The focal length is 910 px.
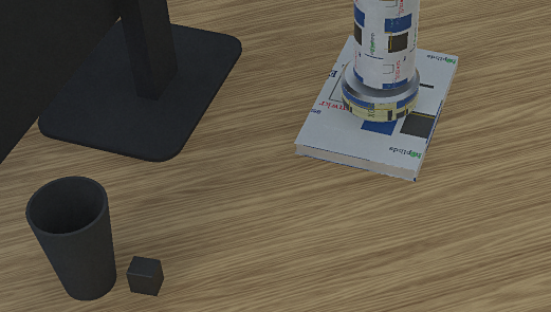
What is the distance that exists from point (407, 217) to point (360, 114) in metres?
0.133

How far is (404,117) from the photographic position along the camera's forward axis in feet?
3.185

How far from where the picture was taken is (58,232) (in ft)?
2.742

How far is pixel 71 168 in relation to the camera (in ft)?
3.170

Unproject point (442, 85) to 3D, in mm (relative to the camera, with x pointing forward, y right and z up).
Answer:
(1005, 187, 79)

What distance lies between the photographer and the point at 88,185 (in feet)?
2.659

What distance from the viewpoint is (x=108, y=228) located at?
0.800 m

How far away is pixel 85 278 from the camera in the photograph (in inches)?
32.09

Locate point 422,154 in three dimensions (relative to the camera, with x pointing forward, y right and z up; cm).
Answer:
(93.2, 15.2, 0.1)

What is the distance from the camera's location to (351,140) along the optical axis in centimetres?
95.1

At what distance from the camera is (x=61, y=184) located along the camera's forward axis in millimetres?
811

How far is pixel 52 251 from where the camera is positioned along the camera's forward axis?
2.572 feet

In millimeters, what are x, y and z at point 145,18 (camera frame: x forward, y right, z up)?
(948, -135, 143)
